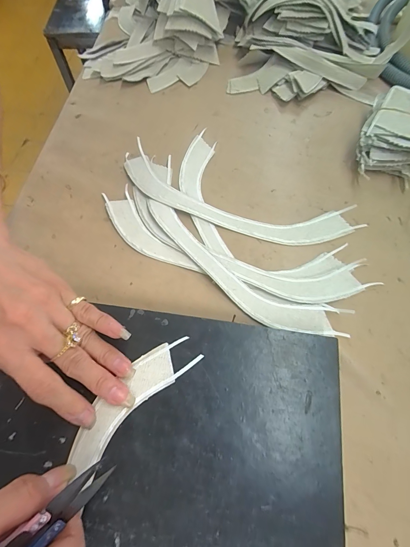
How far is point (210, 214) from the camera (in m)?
0.292
